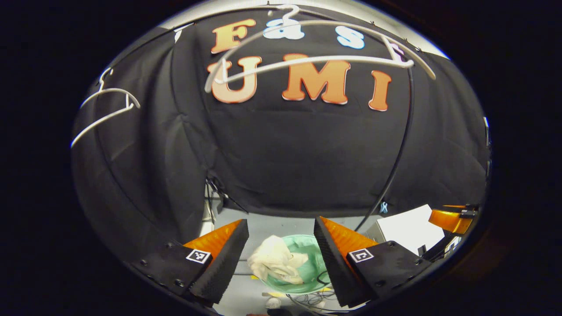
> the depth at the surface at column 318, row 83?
approx. 60.3 cm
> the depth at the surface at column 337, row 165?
approx. 88.0 cm
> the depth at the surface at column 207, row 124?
approx. 79.1 cm
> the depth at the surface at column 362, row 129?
approx. 70.6 cm
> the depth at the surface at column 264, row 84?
approx. 62.8 cm
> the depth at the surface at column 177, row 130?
approx. 66.3 cm
